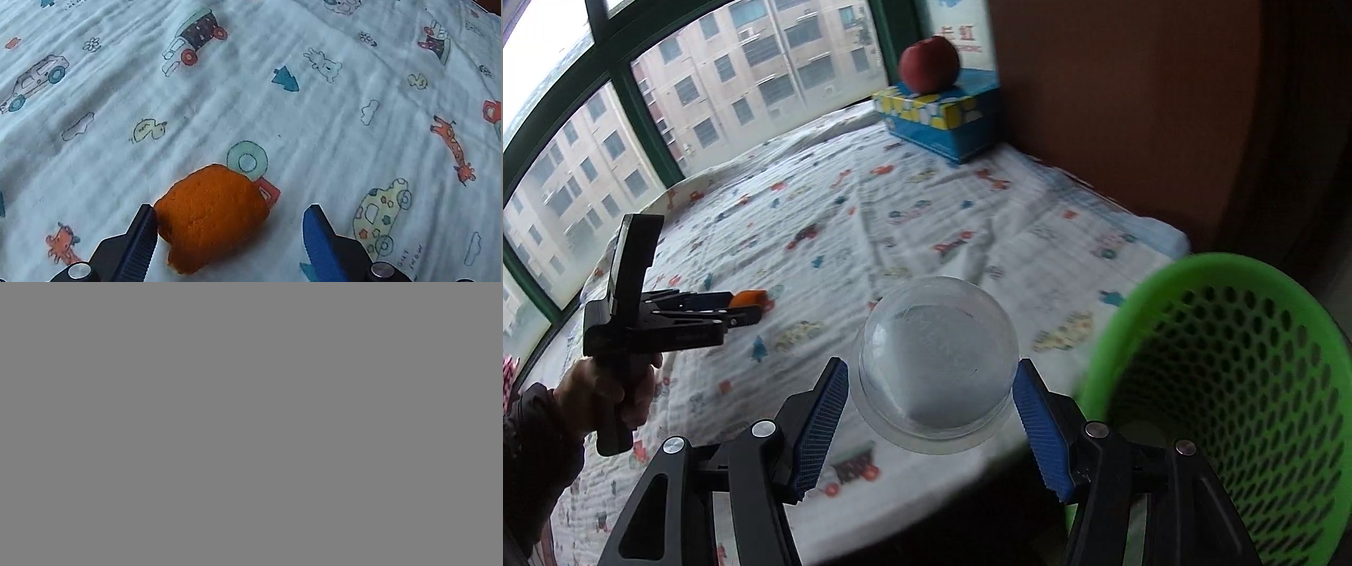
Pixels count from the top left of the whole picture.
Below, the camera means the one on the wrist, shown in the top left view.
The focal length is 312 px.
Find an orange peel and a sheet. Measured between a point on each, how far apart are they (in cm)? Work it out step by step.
Orange peel: at (214, 219), depth ≈ 11.6 cm
Sheet: at (128, 16), depth ≈ 20.1 cm
Difference across the image ≈ 13.2 cm
Depth difference = 20.1 - 11.6 = 8.5 cm
Total distance = √(difference across the image² + depth difference²) = √(13.2² + 8.5²) = 15.7 cm
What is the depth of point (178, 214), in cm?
11.9
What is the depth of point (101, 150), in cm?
14.8
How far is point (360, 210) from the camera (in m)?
0.140
